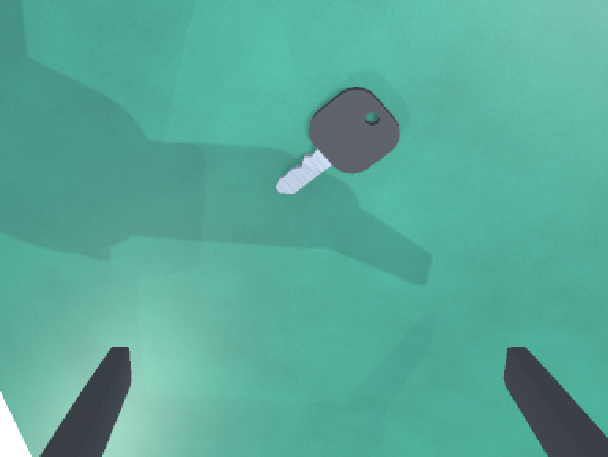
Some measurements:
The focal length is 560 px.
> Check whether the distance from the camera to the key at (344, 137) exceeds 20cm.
no
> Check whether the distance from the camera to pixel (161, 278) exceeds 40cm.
no
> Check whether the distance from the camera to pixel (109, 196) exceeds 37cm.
no
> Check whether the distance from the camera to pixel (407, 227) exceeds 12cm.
yes
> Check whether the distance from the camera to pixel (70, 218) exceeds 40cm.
no
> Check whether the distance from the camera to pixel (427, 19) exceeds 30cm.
no
